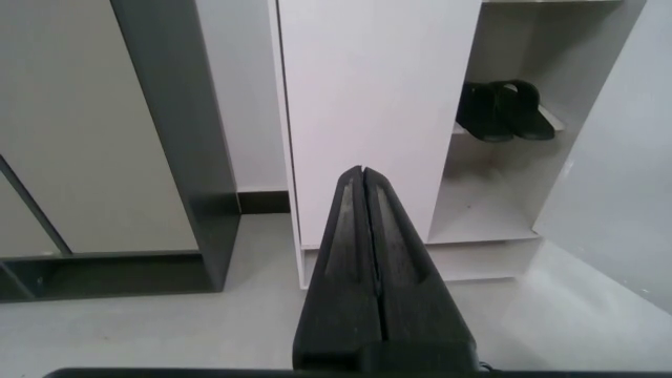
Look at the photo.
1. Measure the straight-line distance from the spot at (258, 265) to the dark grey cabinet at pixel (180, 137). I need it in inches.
~14.2 inches
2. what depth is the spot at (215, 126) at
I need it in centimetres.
~73.9 centimetres
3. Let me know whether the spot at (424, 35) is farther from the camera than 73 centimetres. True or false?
False
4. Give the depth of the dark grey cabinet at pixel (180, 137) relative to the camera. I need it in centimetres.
~55.7 centimetres
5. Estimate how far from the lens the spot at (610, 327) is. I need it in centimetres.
~68.4 centimetres
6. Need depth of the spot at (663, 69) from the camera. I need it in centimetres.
~44.5 centimetres
